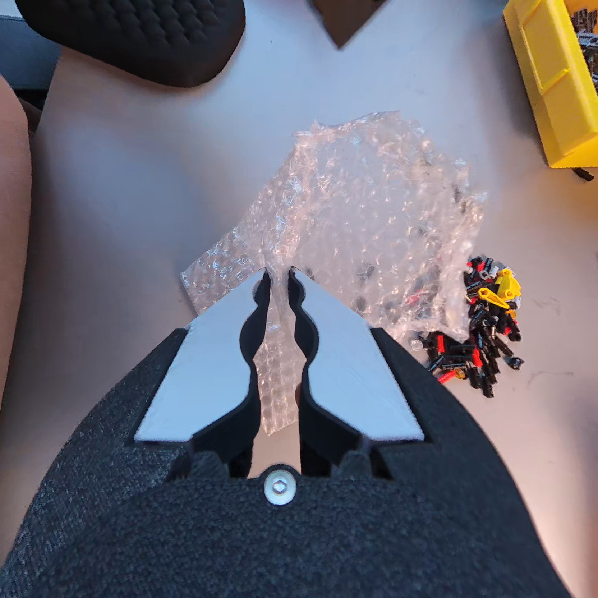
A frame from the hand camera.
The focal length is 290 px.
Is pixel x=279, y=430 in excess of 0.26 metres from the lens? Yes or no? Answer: No.
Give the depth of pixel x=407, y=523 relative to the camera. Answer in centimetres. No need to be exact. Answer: 5
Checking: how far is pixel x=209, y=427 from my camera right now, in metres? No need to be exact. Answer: 0.06
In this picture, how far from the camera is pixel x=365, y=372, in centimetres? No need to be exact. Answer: 8
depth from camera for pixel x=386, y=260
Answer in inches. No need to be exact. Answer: 6
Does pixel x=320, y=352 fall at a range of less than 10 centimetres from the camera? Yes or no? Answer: Yes.
